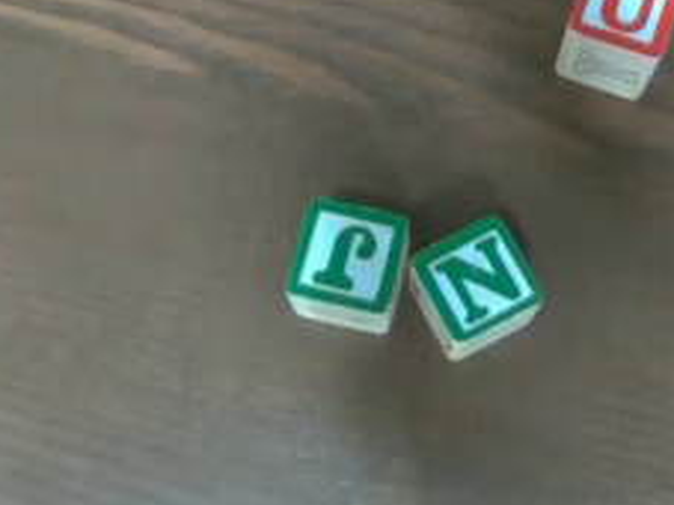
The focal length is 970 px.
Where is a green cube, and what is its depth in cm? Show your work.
Location: (473, 283)
Edge pixels: (427, 314), (526, 261)
Size in the image = √((526 − 427)² + (314 − 261)²) = 112 px
Real size ≈ 3.2 cm
Depth = focal length × real size ÷ size in the image = 970 × 3.2 ÷ 112 = 27.7 cm
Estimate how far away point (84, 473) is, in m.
0.289
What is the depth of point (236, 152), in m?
0.316
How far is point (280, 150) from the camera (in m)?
0.317
